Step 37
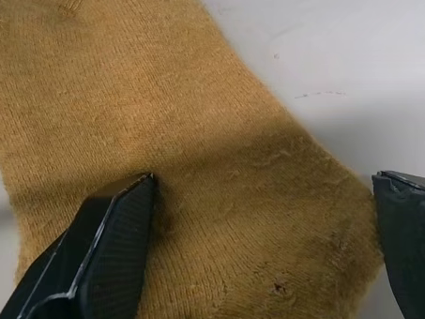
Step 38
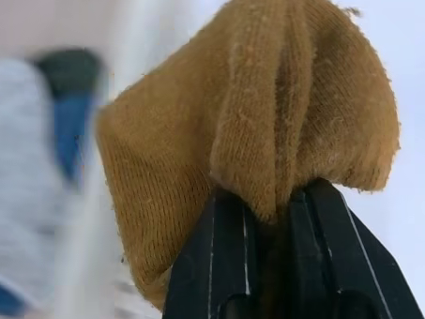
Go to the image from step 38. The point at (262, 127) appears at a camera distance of 3 inches.
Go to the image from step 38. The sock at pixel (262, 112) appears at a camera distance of 3 inches.
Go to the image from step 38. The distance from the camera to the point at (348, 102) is 3 inches.
